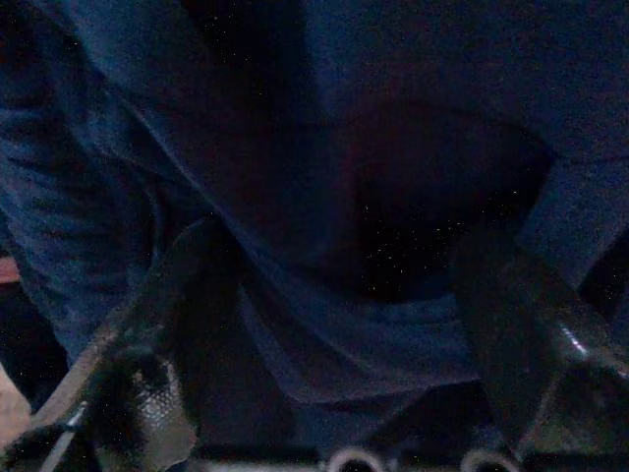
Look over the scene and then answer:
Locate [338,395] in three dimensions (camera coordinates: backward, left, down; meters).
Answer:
(-0.114, -0.007, 0.047)

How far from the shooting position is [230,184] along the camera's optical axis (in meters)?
0.07

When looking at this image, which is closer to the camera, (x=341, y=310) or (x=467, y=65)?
(x=467, y=65)

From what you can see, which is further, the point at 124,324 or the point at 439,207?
the point at 439,207

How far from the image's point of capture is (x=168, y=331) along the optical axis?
60mm

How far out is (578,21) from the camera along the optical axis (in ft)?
0.22

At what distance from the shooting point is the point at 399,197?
0.09 meters

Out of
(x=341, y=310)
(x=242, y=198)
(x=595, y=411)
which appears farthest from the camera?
(x=341, y=310)

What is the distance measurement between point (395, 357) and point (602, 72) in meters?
0.07

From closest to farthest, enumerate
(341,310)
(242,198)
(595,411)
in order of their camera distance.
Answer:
(595,411) < (242,198) < (341,310)

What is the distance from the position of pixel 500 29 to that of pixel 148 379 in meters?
0.08

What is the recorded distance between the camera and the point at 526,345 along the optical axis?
2.54 inches

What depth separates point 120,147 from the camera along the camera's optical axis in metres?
0.08

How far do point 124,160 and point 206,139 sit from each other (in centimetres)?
2.9

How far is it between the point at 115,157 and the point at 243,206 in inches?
1.31

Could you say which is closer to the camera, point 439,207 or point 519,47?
point 519,47

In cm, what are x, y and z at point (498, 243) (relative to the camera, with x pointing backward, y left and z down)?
(-8.4, -3.9, 0.2)

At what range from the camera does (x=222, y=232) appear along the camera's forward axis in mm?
85

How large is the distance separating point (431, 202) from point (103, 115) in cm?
7.1

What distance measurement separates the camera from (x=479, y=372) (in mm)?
79

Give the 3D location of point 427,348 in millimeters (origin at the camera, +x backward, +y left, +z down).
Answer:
(-94, -26, 27)

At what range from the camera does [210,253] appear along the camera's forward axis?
78mm
